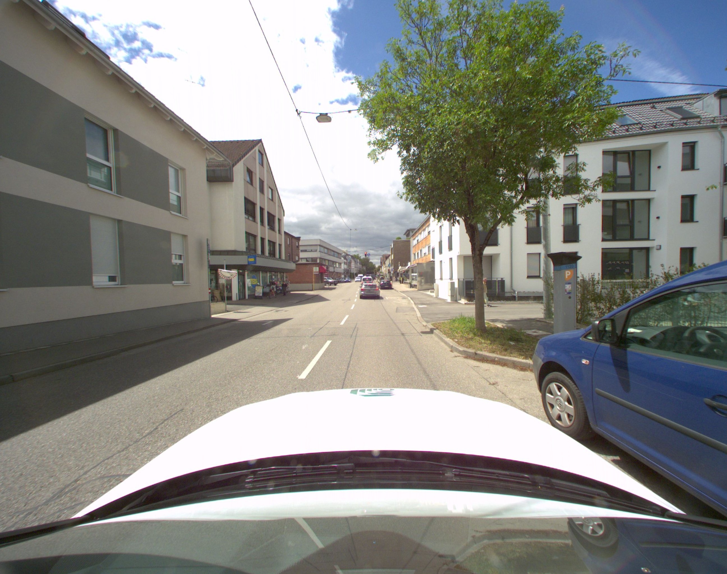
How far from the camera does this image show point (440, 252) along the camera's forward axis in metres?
23.6

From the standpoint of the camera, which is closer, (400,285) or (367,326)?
(367,326)

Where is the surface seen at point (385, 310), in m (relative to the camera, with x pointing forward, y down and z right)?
(15.57, 1.41, 0.96)

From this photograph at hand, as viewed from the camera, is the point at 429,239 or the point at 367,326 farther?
the point at 429,239

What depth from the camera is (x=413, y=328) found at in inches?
361

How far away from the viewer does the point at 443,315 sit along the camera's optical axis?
12330 mm

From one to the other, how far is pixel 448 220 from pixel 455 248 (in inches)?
489

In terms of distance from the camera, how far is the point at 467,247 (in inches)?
718

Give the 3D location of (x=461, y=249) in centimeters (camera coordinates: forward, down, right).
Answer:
(1828, -241, 626)

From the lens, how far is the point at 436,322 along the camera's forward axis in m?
9.73

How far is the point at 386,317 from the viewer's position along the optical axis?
490 inches

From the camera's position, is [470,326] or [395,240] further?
[395,240]

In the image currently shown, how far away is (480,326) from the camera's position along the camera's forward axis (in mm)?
7416

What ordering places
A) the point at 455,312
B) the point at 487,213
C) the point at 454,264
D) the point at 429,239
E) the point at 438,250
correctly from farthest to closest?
the point at 429,239 → the point at 438,250 → the point at 454,264 → the point at 455,312 → the point at 487,213

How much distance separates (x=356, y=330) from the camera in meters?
8.96

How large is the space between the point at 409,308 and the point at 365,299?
838 cm

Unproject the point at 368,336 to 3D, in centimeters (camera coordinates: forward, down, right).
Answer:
(783, 145, 1)

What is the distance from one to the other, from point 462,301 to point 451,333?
1102 centimetres

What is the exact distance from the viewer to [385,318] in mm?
12001

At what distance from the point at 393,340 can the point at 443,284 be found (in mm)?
16536

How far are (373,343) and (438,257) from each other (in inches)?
723

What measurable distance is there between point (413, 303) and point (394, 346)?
487 inches

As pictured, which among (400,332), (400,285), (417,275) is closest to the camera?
(400,332)
